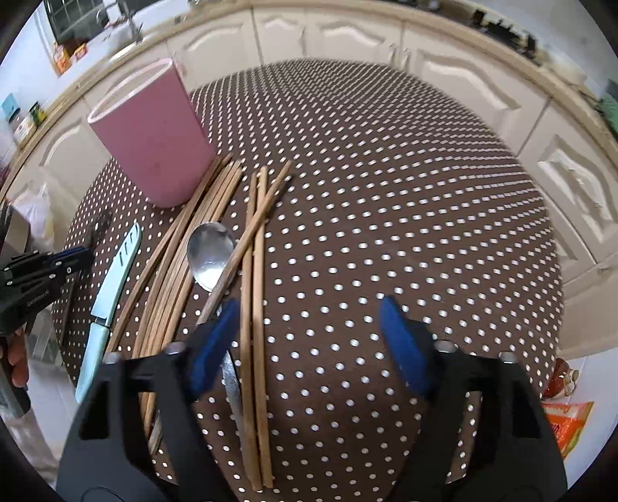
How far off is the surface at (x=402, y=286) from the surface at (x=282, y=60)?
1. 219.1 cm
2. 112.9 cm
2
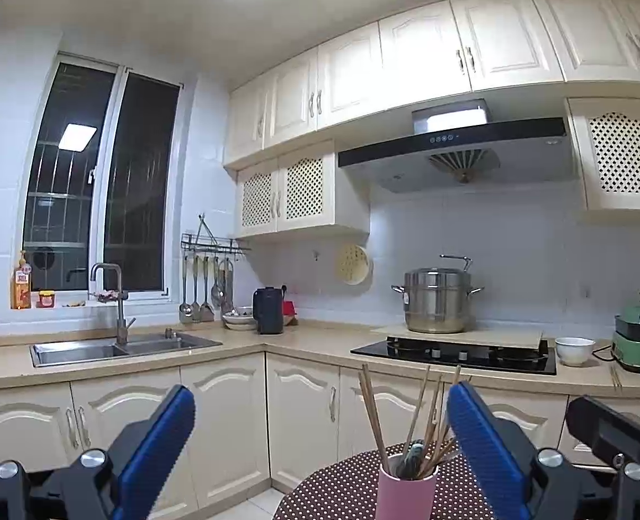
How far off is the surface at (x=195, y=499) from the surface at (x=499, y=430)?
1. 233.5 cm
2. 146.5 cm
2
